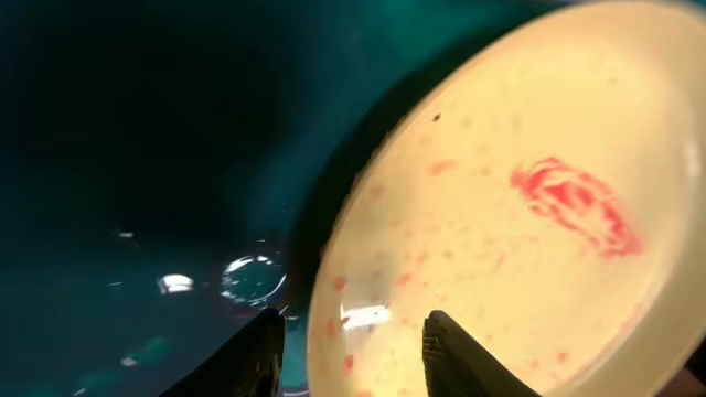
Question: which way to nudge the arm for the yellow-green plate located at (519, 221), left or right
Answer: Right.

Question: The yellow-green plate located at (519, 221): still ahead of the fingertips after they advance 2.4cm in the direction they face? (yes/no)
Answer: Yes

